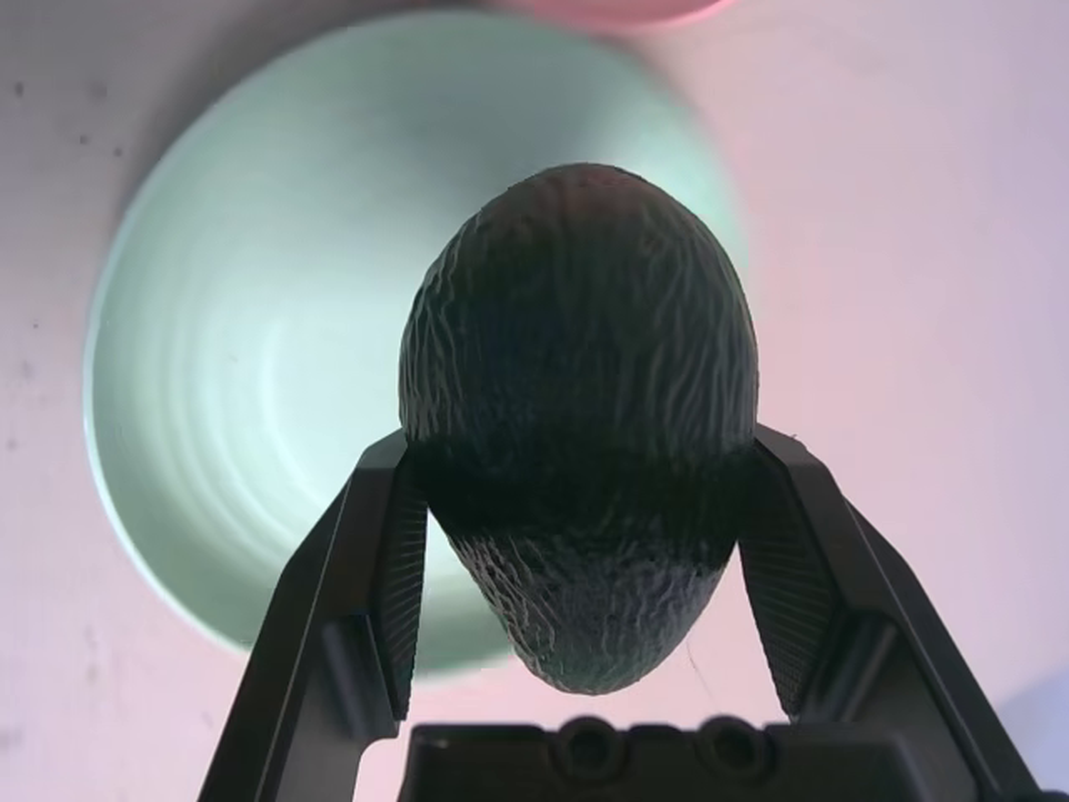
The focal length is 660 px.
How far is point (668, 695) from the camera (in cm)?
27.9
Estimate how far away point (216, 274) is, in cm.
15.4
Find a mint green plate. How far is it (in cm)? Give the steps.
Pixel: (253, 383)
Edge pixels: (96, 480), (636, 62)
Size in pixels = sqrt((636 - 96)^2 + (480 - 62)^2) = 683 px
True size: about 17.3 cm
Distance from the camera = focal length * true size / size in pixels = 660 * 17.3 / 683 = 16.7 cm
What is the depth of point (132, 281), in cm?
15.0
